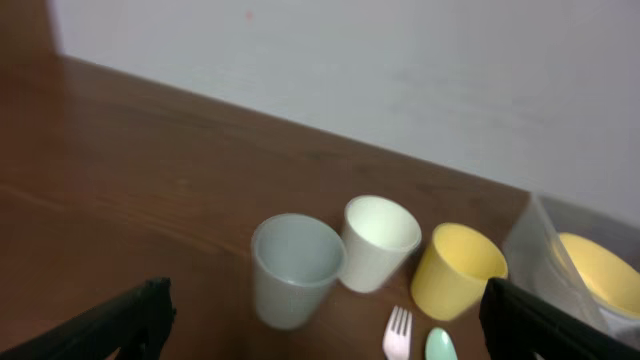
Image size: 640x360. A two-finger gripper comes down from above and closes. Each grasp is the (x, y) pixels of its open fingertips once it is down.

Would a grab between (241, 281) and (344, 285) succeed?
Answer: Yes

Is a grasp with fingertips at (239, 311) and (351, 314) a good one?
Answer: No

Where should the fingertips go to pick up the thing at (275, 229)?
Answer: [[245, 254], [342, 285]]

